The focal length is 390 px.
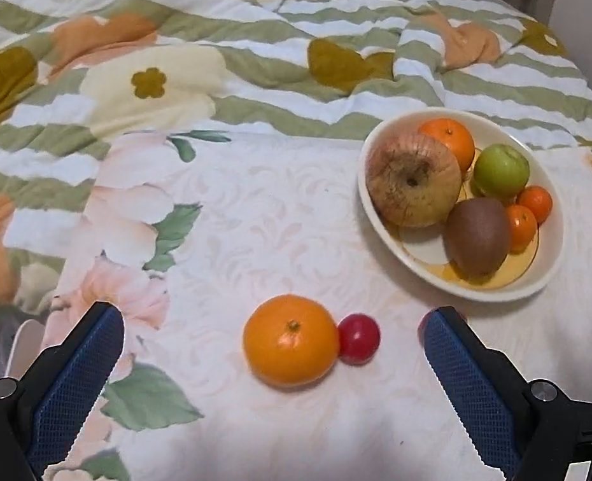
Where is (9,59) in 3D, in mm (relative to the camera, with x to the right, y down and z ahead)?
(-625, -379, 617)

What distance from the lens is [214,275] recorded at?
0.28 m

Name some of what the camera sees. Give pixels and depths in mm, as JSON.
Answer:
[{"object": "red cherry tomato", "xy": [359, 338], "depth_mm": 244}, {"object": "flowered bench", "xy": [278, 477], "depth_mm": 216}, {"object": "large orange", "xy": [291, 350], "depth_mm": 217}]

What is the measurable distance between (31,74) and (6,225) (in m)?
0.39

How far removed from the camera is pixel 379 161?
0.27 metres

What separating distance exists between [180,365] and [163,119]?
49.5 centimetres

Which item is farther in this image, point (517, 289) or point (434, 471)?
point (517, 289)

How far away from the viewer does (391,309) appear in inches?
11.01

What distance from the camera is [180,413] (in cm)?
23.3

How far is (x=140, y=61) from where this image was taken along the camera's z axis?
0.63m

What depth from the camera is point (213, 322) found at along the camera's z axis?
26.7cm

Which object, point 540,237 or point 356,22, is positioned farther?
point 356,22

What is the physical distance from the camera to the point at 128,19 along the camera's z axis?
67.6cm

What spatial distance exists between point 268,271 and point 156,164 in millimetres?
147

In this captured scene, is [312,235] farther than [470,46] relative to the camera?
No

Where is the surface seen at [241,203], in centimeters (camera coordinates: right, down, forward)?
(-4.5, -3.0, 32.0)

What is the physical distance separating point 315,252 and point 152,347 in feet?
0.46

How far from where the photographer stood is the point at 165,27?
28.69 inches
